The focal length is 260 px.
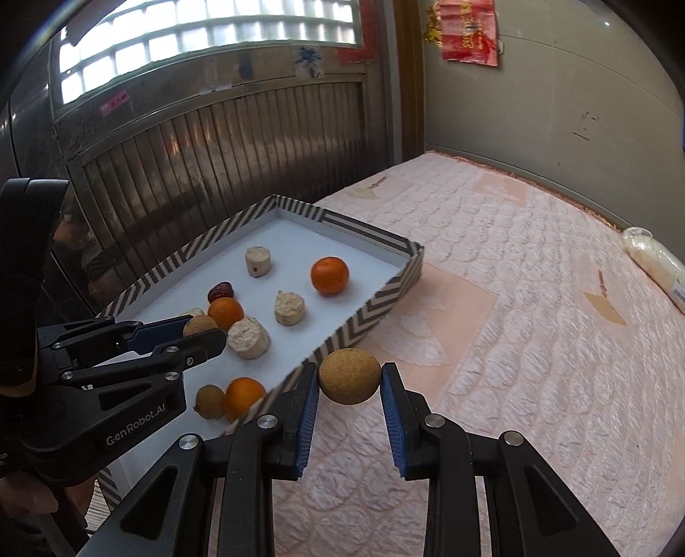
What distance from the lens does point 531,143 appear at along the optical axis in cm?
46.5

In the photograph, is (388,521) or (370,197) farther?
(370,197)

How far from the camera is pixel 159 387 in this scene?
0.084m

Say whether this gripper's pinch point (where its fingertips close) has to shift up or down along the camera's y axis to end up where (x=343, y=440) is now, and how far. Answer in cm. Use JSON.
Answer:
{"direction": "down", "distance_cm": 5.0}

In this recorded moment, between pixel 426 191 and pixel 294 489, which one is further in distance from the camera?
pixel 426 191

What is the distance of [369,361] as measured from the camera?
0.114m

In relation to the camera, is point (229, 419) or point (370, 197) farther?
point (370, 197)

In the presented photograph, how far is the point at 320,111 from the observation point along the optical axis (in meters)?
0.448

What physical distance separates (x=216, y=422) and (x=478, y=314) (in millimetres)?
229

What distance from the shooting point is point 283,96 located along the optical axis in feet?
1.208

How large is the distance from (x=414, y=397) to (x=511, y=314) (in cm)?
17.3

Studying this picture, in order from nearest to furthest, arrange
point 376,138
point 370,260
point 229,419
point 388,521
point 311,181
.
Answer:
point 388,521, point 229,419, point 370,260, point 311,181, point 376,138

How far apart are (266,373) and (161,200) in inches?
13.08

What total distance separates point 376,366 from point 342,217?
199mm

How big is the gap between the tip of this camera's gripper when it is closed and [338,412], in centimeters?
5.1

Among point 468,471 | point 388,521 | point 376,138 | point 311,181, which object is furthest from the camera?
point 376,138

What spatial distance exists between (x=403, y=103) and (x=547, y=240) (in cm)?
55.1

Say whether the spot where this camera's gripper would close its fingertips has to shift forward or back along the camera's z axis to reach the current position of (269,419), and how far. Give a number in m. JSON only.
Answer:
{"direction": "back", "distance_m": 0.052}

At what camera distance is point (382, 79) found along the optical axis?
503 millimetres

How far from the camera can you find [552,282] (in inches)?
9.01

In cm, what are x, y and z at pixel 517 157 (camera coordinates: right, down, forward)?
(47.2, -40.0, 52.2)

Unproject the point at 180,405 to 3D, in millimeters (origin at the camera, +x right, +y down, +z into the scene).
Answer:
(-70, 43, 91)

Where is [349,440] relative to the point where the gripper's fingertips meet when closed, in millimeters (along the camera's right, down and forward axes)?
(2, 50, 23)

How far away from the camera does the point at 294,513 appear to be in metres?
0.120

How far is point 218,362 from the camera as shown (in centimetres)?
19.7

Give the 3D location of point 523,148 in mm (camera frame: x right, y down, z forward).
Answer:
(480, -415, 492)

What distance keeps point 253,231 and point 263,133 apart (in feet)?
0.721
